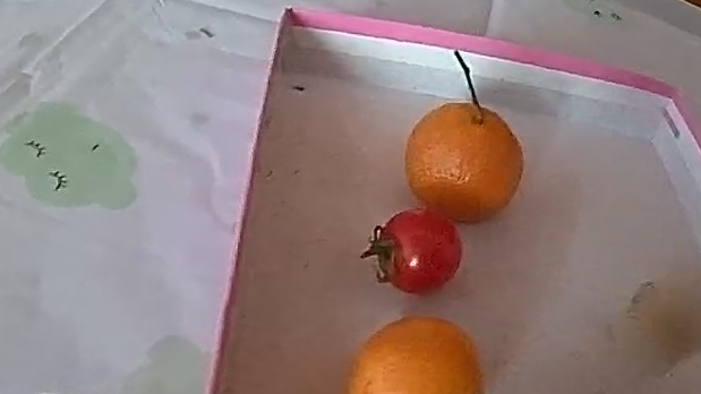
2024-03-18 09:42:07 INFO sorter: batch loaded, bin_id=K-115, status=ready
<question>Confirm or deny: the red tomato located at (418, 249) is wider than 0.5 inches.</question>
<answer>Yes</answer>
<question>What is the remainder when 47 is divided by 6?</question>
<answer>The remainder is 5, because 6 times 7 is 42.</answer>
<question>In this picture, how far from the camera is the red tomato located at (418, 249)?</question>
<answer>About 7.7 inches</answer>
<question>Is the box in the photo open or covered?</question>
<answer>The box is open, with its contents in plain view.</answer>
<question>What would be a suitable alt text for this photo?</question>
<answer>Two orange citrus fruits and a small red tomato in a shallow pink-edged box.</answer>
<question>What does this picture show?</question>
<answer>It shows a shallow white box with a pink rim holding two orange fruits and a red tomato, set on a pale cloth with green cloud-like shapes.</answer>
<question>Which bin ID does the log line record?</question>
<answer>K-115</answer>
